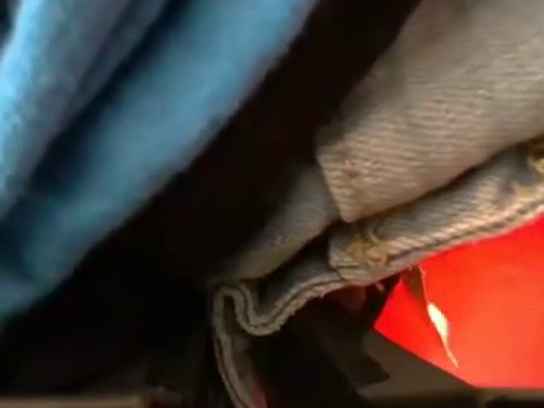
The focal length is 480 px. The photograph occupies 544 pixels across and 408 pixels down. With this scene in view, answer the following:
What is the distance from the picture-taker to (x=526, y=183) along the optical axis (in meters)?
0.073

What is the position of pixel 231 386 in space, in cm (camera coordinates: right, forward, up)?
(-0.7, 8.2, -3.1)

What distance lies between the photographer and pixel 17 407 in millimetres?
32

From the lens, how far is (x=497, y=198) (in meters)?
0.073

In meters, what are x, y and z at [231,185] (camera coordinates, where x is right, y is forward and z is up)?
(-0.006, 0.072, 0.003)

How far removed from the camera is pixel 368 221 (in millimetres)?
78

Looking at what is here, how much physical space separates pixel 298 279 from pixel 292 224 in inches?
0.40

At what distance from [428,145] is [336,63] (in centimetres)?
1.7

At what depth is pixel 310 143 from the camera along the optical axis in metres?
0.072

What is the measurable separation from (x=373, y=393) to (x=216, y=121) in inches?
1.45

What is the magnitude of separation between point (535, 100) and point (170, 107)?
1.81 inches

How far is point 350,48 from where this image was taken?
0.067 m

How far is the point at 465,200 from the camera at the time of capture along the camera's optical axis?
0.246ft

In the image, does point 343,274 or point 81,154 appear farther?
point 343,274

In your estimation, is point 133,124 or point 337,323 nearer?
point 133,124

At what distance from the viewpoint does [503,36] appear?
0.219 feet

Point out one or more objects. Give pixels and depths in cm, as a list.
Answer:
- light denim hem [461, 166]: 7.2 cm
